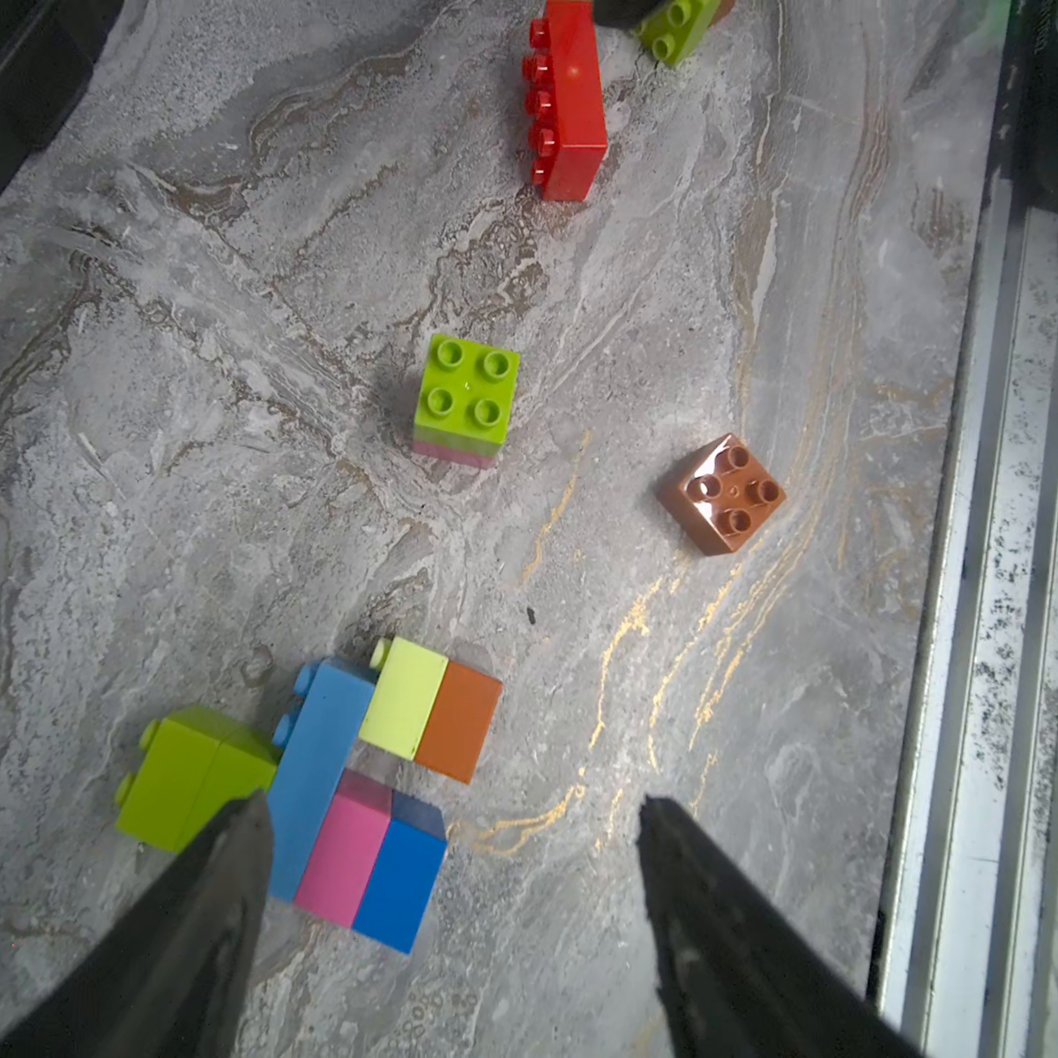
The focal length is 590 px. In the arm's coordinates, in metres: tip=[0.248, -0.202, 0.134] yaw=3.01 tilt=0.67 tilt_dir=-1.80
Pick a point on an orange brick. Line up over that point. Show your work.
Orange brick: pixel (464, 707)
Where the gripper would land: (433, 733)
Gap right in the picture ≈ 0.010 m
Gap up in the picture ≈ 0.007 m
Picture right, in the arm's axes = (cos(yaw), sin(yaw)) = (cos(3.01), sin(3.01)) = (-0.991, 0.131)
Picture up, in the arm's axes = (-sin(yaw), cos(yaw)) = (-0.131, -0.991)
Move = gap right × picture right + gap up × picture up = 0.010 × (-0.991, 0.131) + 0.007 × (-0.131, -0.991) = (-0.011, -0.006) m
New position = tip + move = (0.248, -0.202) + (-0.011, -0.006) = (0.237, -0.208) m
Distance to move = √((-0.011)² + (-0.006)²) = 0.013 m
Lined up to begin with (within 0.02 m)? 0.013 < 0.02, so yes
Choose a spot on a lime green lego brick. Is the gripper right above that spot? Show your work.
Lime green lego brick: pixel (411, 670)
Where the gripper would land: (433, 733)
Gap right in the picture ≈ -0.006 m
Gap up in the picture ≈ 0.018 m
Picture right, in the arm's axes = (cos(yaw), sin(yaw)) = (cos(3.01), sin(3.01)) = (-0.991, 0.131)
Picture up, in the arm's axes = (-sin(yaw), cos(yaw)) = (-0.131, -0.991)
Move = gap right × picture right + gap up × picture up = -0.006 × (-0.991, 0.131) + 0.018 × (-0.131, -0.991) = (0.004, -0.019) m
New position = tip + move = (0.248, -0.202) + (0.004, -0.019) = (0.252, -0.221) m
Distance to move = √(0.004² + (-0.019)²) = 0.019 m
Lined up (within 0.02 m)? 0.019 < 0.02, so yes
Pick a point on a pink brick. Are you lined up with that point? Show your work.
Pink brick: pixel (358, 817)
Where the gripper would land: (433, 733)
Gap right in the picture ≈ -0.022 m
Gap up in the picture ≈ -0.023 m
Picture right, in the arm's axes = (cos(yaw), sin(yaw)) = (cos(3.01), sin(3.01)) = (-0.991, 0.131)
Picture up, in the arm's axes = (-sin(yaw), cos(yaw)) = (-0.131, -0.991)
Move = gap right × picture right + gap up × picture up = -0.022 × (-0.991, 0.131) + (-0.023) × (-0.131, -0.991) = (0.025, 0.020) m
New position = tip + move = (0.248, -0.202) + (0.025, 0.020) = (0.273, -0.182) m
Distance to move = √(0.025² + 0.020²) = 0.032 m
Lined up (within 0.02 m)? 0.032 ≥ 0.02, so no
